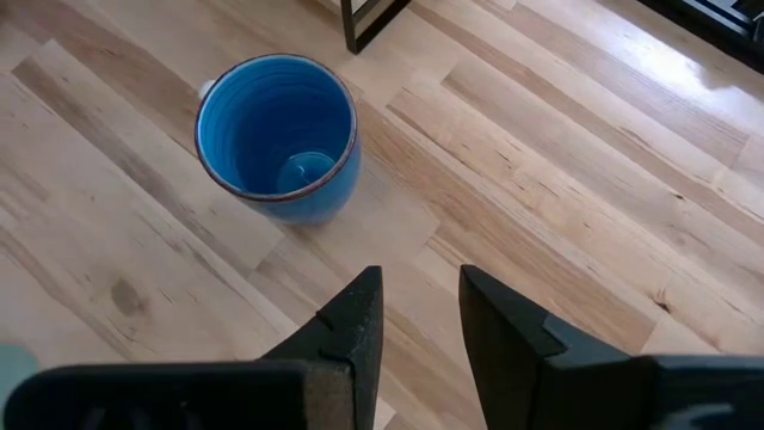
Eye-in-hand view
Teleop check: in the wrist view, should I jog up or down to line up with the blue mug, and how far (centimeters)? 1.2 up
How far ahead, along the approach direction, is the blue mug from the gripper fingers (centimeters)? 18.1
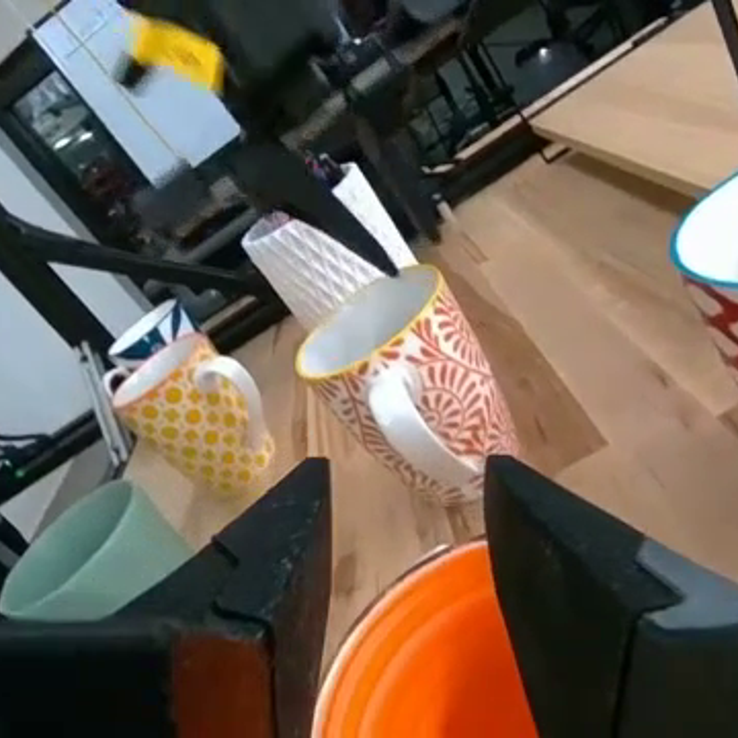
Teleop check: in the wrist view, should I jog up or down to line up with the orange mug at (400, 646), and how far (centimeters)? 7.4 down
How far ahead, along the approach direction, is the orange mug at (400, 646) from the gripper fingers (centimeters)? 4.3
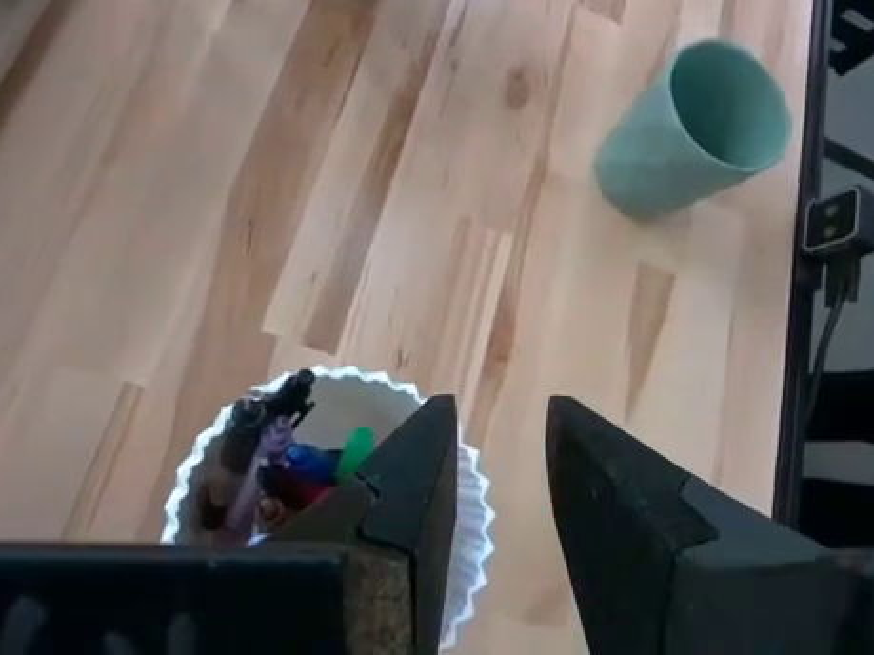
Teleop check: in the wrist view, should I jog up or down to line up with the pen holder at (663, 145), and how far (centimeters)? 2.6 up
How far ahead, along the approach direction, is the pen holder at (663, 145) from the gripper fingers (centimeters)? 28.6
